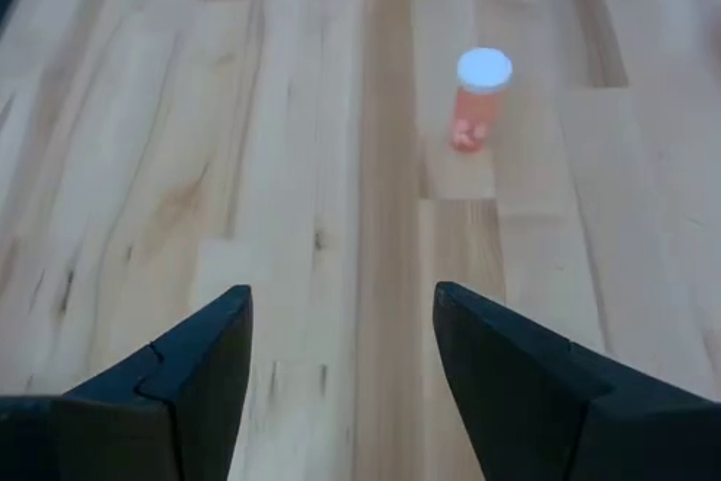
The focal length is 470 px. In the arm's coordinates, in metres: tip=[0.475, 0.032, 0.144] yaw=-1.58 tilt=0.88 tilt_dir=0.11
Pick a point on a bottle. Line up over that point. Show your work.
Bottle: pixel (482, 95)
Spot straight below the gripper: (363, 405)
Gap right in the image: about 0.074 m
Gap up in the image: about 0.139 m
Image right, in the arm's axes = (cos(yaw), sin(yaw)) = (cos(-1.58), sin(-1.58)) = (-0.009, -1.000)
Image up, in the arm's axes = (-sin(yaw), cos(yaw)) = (1.000, -0.009)
Move = gap right * image right + gap up * image up = 0.074 * (-0.009, -1.000) + 0.139 * (1.000, -0.009) = (0.138, -0.075) m
Target = tip + move = (0.475, 0.032) + (0.138, -0.075) = (0.613, -0.043) m
Length of the move = sqrt(0.138^2 + (-0.075)^2) = 0.157 m
Lined up before moving (within 0.02 m)? 0.157 >= 0.02, so no
